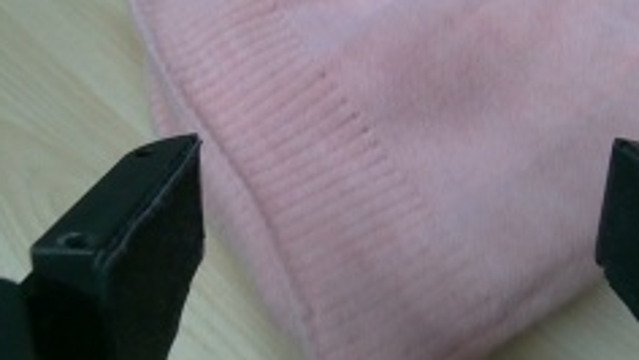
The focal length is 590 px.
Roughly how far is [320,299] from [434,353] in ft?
0.10

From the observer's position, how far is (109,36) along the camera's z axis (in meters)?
0.24

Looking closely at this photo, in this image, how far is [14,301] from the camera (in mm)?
66

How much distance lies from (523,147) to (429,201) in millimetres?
30

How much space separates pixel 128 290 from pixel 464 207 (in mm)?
98

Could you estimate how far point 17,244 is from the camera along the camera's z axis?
0.21 meters

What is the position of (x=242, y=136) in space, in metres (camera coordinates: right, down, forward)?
(-0.023, -0.013, 0.178)

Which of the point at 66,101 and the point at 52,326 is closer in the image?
the point at 52,326

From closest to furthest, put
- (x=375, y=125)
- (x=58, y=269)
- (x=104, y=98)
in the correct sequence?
(x=58, y=269) → (x=375, y=125) → (x=104, y=98)

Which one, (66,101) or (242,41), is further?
(66,101)

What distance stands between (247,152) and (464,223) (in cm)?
6.8

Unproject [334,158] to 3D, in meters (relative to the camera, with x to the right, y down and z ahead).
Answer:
(0.004, -0.007, 0.172)

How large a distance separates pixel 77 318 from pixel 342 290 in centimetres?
8.6

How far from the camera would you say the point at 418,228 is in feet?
0.50

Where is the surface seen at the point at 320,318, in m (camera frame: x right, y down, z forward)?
(0.000, 0.033, 0.144)

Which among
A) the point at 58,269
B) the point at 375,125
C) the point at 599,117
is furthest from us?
the point at 375,125

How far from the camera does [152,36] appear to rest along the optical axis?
0.19 metres

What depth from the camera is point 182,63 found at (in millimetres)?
188

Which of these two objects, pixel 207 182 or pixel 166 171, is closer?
pixel 166 171

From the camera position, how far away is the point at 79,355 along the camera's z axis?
0.07m

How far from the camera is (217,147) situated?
0.571 feet

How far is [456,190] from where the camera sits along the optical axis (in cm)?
15.7

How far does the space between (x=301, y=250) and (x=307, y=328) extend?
0.076 ft
